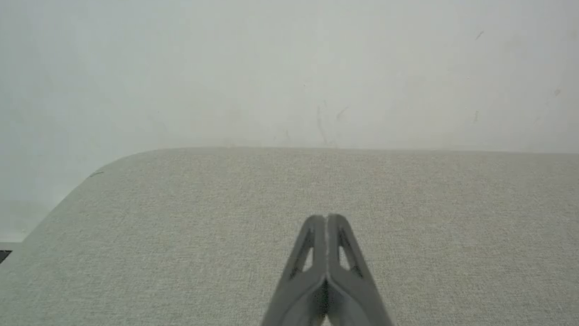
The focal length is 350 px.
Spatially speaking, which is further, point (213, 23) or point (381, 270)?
point (213, 23)

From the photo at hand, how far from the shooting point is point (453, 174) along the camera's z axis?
14.90 inches

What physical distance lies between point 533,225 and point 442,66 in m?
0.33

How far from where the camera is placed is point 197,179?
1.355ft

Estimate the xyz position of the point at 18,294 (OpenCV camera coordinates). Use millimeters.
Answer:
(-213, 104, 295)

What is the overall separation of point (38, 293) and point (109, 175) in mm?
190

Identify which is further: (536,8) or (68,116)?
(68,116)

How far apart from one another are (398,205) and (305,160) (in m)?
0.14

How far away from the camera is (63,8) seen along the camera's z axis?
56.9 centimetres

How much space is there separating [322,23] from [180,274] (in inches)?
16.05

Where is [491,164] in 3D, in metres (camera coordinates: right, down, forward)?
(0.244, 0.002, 0.398)

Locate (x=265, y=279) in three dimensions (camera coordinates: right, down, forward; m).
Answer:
(-0.018, 0.088, 0.266)

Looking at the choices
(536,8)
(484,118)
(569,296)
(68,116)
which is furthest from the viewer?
(68,116)

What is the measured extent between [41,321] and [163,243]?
9.6 centimetres

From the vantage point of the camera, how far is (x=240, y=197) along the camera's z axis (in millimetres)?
368

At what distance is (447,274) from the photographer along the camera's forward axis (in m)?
0.25

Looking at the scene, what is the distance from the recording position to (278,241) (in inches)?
11.89

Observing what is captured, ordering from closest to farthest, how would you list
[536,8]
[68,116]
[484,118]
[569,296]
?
1. [569,296]
2. [536,8]
3. [484,118]
4. [68,116]

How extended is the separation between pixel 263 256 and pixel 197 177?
0.16 meters

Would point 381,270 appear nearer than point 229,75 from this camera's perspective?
Yes

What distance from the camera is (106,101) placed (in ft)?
2.15

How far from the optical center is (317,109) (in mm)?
610

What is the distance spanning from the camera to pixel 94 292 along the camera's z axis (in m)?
0.28
